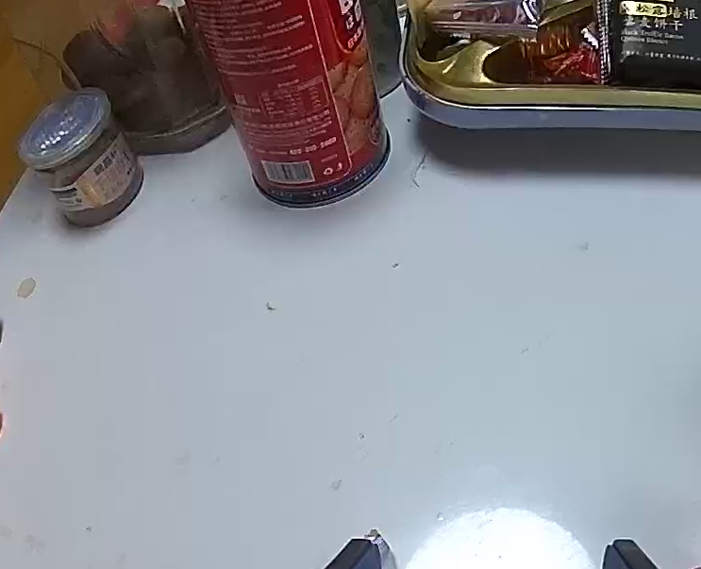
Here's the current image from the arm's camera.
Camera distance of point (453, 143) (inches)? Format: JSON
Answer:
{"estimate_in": 14.2}
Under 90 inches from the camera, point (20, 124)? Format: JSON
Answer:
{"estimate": true}
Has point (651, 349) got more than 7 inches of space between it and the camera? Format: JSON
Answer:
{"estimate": true}
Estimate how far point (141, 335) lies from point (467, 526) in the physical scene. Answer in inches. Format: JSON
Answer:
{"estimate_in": 7.1}
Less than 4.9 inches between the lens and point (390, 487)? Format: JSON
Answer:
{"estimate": false}
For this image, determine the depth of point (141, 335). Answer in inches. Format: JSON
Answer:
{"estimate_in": 13.1}
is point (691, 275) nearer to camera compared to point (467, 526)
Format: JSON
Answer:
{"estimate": false}
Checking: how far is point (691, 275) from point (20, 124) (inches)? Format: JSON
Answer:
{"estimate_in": 42.6}
